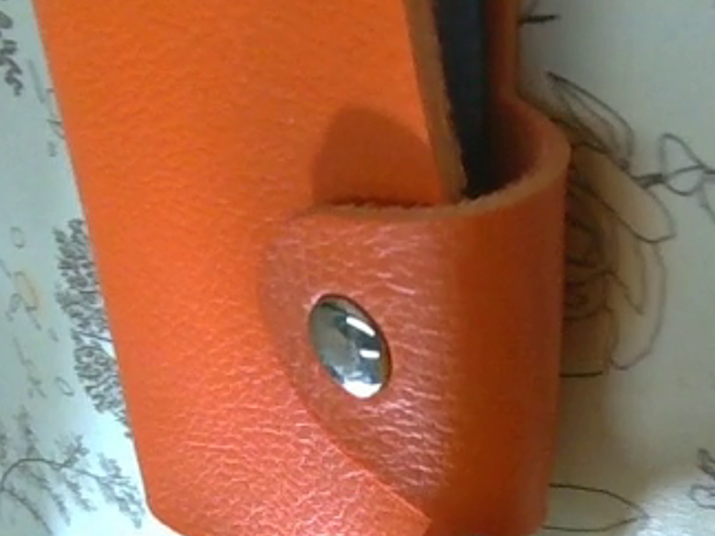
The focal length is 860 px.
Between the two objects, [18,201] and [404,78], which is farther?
[18,201]

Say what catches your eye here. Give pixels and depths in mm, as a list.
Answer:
- card holder (241, 98): 82 mm

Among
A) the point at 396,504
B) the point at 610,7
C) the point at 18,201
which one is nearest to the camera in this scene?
the point at 610,7

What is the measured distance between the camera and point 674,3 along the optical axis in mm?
63

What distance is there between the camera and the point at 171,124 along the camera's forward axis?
92 millimetres

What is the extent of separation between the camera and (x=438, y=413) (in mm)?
75

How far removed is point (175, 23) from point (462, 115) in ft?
0.099

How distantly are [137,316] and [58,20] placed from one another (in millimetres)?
37

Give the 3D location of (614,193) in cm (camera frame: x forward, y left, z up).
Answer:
(7.2, -2.2, 0.6)

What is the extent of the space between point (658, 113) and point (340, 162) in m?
0.027

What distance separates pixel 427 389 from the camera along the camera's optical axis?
7.5 centimetres

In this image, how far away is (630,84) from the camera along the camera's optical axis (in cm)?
6.8

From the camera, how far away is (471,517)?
0.079m

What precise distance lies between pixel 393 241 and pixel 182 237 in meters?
0.036

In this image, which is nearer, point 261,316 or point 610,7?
point 610,7

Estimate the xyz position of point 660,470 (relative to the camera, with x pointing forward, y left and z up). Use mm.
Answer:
(78, -29, -19)

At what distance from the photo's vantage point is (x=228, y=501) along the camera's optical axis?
0.114m

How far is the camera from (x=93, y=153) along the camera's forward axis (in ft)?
0.346
